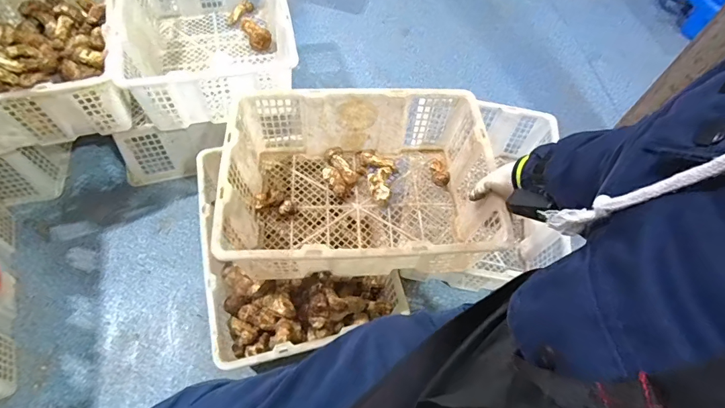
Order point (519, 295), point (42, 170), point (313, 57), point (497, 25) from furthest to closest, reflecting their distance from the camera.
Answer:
point (497, 25), point (313, 57), point (42, 170), point (519, 295)

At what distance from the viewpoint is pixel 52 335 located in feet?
2.629

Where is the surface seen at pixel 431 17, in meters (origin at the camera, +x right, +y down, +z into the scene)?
(0.249, -0.675, 1.443)

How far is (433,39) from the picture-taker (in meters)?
1.369

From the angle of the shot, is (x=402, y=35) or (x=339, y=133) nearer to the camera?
(x=339, y=133)

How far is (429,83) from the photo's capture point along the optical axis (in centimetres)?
127.2

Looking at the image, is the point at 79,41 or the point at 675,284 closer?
the point at 675,284

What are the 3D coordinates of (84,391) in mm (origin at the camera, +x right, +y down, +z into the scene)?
(-530, 358, 763)

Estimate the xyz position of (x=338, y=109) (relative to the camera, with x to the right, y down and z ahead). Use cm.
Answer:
(-4.8, -19.0, 80.0)

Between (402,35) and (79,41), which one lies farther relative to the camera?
(402,35)

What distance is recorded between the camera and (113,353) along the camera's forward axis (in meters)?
0.800

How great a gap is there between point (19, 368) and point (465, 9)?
1.639 metres

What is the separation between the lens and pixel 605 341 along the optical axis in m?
0.174

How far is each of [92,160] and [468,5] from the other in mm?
1348

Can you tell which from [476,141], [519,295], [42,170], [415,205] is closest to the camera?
[519,295]

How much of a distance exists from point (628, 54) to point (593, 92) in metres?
0.200

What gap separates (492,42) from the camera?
4.519ft

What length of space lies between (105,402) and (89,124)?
55.4 cm

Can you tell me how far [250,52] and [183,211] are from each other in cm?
43.8

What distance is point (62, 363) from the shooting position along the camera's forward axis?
0.781 m

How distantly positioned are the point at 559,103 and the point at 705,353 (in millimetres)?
1274

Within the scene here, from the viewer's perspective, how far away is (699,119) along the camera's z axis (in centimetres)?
17.1

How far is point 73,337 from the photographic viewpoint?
0.806 m
